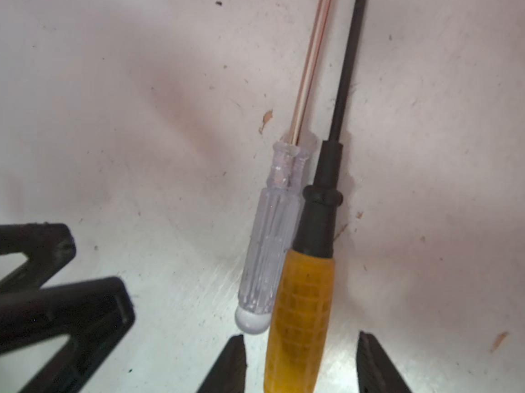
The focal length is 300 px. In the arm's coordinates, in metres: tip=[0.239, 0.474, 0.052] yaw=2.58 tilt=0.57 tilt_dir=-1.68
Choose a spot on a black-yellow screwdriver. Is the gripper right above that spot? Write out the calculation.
Black-yellow screwdriver: at (302, 305)
Going straight down, the gripper lands at: (305, 328)
Gap right in the image ≈ 0.000 m
Gap up in the image ≈ 0.008 m
Image right, in the arm's axes = (cos(yaw), sin(yaw)) = (cos(2.58), sin(2.58)) = (-0.846, 0.533)
Image up, in the arm's axes = (-sin(yaw), cos(yaw)) = (-0.533, -0.846)
Move = gap right × image right + gap up × image up = 0.000 × (-0.846, 0.533) + 0.008 × (-0.533, -0.846) = (-0.004, -0.007) m
Goal = tip + move = (0.239, 0.474) + (-0.004, -0.007) = (0.235, 0.467) m
Length of the move = √((-0.004)² + (-0.007)²) = 0.008 m
Lined up (within 0.02 m)? 0.008 < 0.02, so yes
